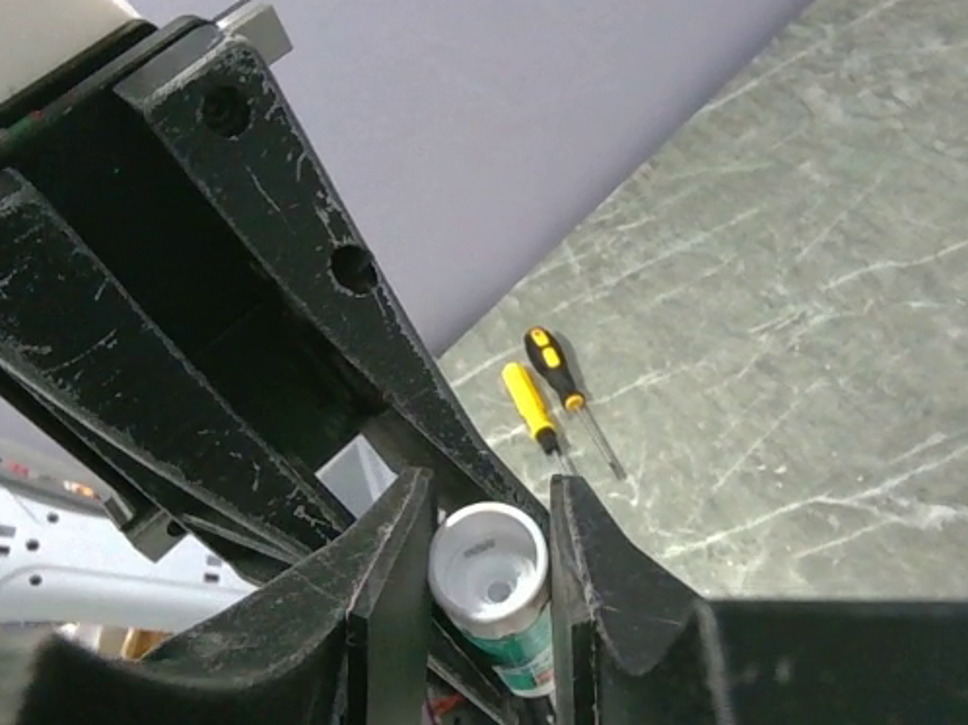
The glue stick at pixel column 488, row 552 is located 1.6 centimeters from the end effector's fingertips.
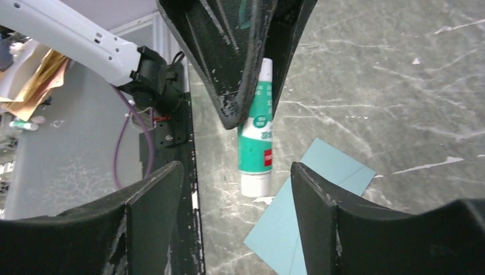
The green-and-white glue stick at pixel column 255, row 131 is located 3.1 centimeters from the end effector's fingertips.
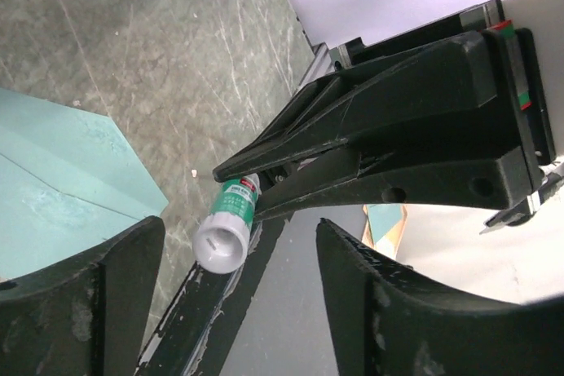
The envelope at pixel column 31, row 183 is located 24.4 centimeters from the end effector's fingertips.
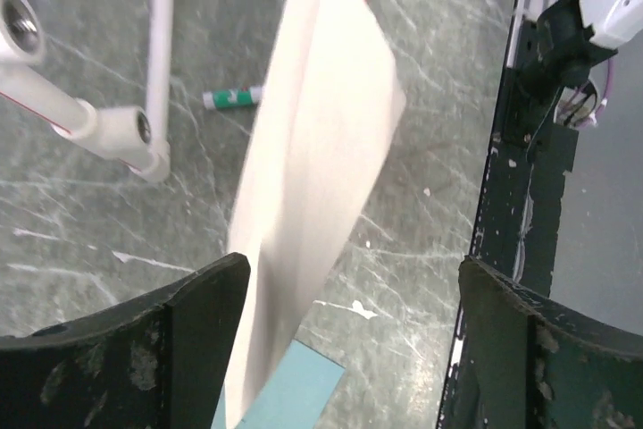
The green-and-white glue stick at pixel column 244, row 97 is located 41.4 centimeters from the end effector's fingertips.
